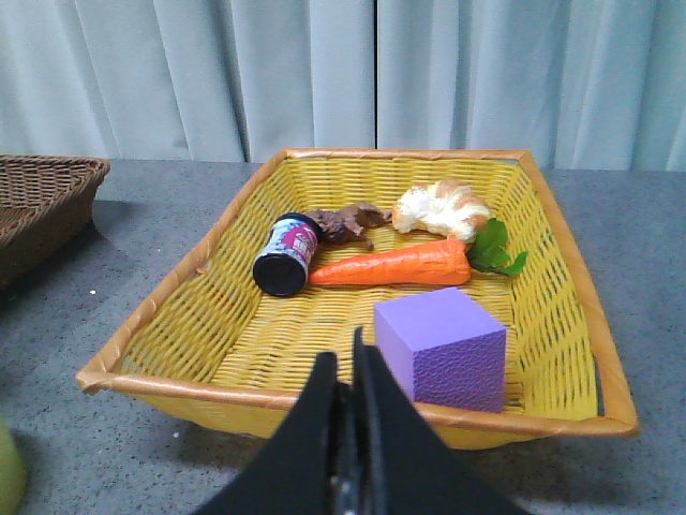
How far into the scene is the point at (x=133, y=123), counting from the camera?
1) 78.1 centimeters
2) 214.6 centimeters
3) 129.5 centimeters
1
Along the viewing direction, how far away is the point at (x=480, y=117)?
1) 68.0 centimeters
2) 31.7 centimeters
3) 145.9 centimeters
1
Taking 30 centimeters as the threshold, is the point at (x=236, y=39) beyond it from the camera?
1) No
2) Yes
2
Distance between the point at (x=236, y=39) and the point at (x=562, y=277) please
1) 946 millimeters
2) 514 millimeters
2
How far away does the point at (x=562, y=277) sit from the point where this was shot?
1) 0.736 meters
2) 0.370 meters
2
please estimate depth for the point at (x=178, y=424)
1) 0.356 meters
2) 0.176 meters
1
